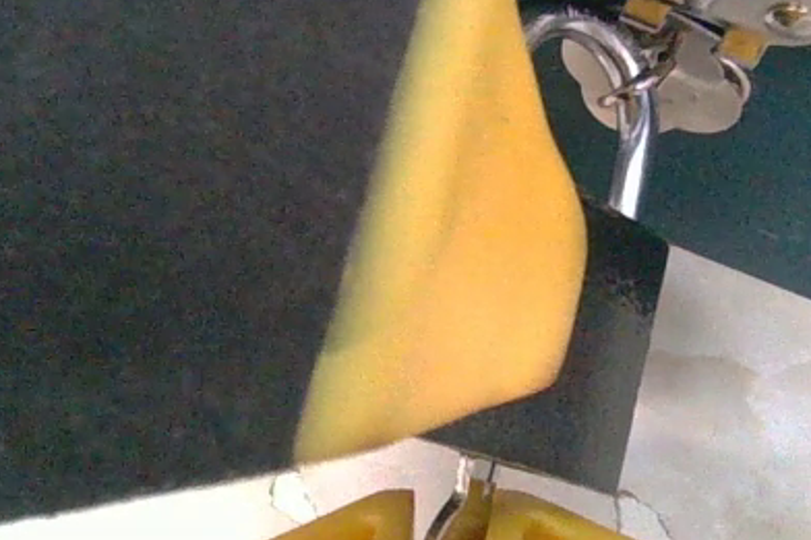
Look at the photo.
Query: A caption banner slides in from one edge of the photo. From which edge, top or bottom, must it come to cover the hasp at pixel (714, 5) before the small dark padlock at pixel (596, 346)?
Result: Top.
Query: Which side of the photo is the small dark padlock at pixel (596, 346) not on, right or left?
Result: Left.
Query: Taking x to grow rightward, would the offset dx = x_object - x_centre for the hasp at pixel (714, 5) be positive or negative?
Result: Positive.
